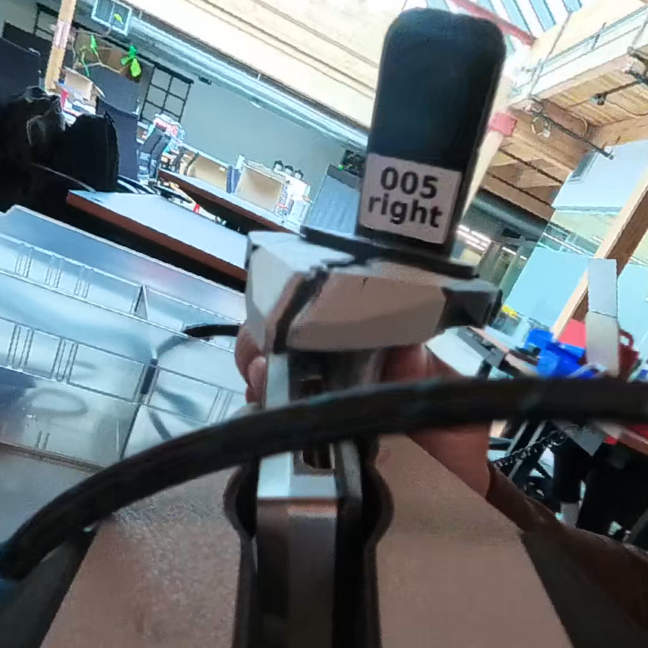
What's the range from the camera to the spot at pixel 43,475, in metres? 0.331 m
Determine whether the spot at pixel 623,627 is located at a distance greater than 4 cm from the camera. yes
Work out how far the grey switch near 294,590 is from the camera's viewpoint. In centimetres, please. 9.1 cm
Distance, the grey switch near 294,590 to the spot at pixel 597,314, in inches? 109.9 in
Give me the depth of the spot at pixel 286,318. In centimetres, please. 13.7 cm
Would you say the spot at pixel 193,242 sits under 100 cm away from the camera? no
